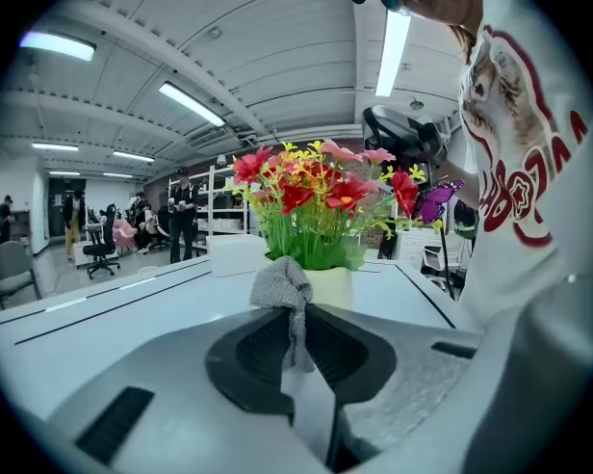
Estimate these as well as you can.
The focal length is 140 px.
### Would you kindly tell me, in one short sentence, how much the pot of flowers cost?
I'm sorry, but I can't tell its price from the photo.

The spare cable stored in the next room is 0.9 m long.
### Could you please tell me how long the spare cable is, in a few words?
It is 0.9 m long.

### What's farther from the viewpoint: the surface at (206, 274) or the white flower pot at (333, 287)?
surface at (206, 274)

### What distance separates the surface at (343, 137) from the camera? Measure in meters. Leave out the unit.
2.5

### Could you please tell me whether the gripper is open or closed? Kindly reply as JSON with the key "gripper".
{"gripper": "closed"}

### Depth estimate for the surface at (194, 127), please. Measure in meters. Leave out the unit.
2.4

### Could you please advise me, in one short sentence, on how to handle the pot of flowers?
Please lift it by the pot and keep it upright, rather than pulling on the flowers.

